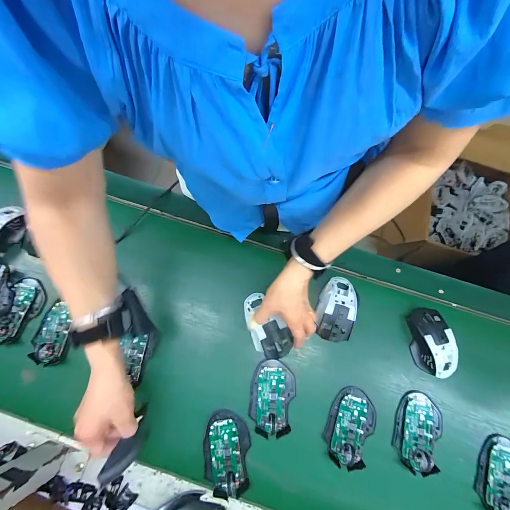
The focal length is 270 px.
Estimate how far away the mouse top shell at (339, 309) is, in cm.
48.4
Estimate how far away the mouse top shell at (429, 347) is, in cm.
47.3
